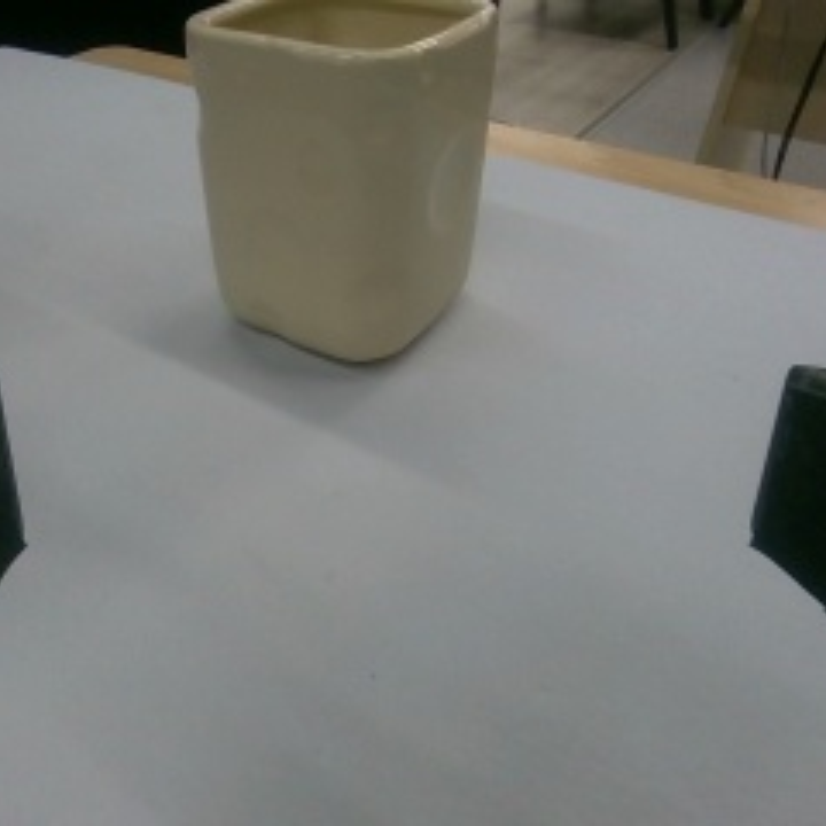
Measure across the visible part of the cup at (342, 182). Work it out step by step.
Physical size ≈ 9.5 cm
Opposite edges: (204, 182), (480, 182)
Apparent size = 480 − 204 = 276 px
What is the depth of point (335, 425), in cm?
25.1
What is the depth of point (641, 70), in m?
2.722
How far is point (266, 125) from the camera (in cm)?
22.5
